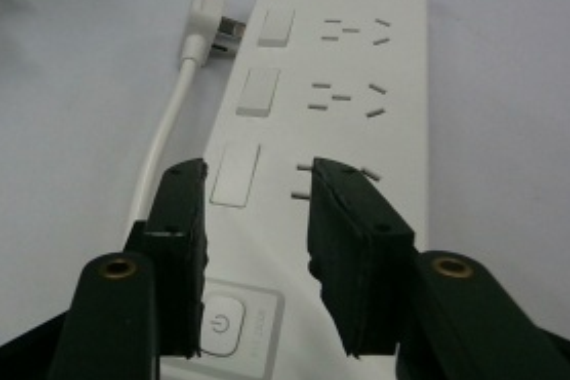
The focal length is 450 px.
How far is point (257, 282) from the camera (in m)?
0.15
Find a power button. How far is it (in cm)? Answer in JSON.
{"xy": [222, 307], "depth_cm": 14.2}
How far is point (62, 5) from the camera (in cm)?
30.9
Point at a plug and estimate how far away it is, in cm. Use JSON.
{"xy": [214, 31], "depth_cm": 22.7}
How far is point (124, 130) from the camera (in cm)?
23.0
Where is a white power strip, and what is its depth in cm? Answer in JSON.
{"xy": [324, 95], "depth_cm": 19.1}
